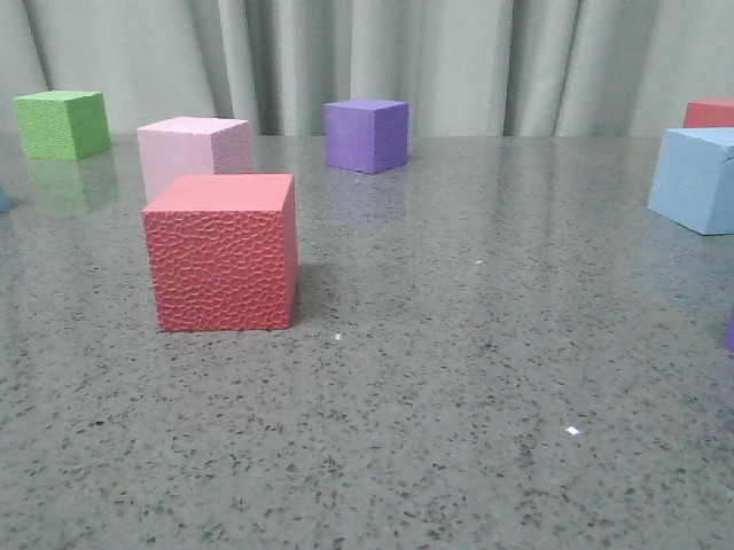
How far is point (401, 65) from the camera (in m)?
0.740
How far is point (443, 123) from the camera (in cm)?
71.1
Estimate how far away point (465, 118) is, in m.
0.692
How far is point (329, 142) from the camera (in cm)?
54.7
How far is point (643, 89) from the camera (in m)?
0.736
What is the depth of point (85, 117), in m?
0.576
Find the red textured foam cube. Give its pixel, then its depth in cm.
(224, 248), 24.9 cm
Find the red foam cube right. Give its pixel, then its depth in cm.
(699, 114), 54.5 cm
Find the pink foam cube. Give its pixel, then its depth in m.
(186, 146), 0.409 m
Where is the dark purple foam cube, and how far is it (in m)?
(371, 136), 0.518 m
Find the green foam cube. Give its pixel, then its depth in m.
(53, 125), 0.561 m
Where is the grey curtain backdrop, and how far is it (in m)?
(461, 68), 0.676 m
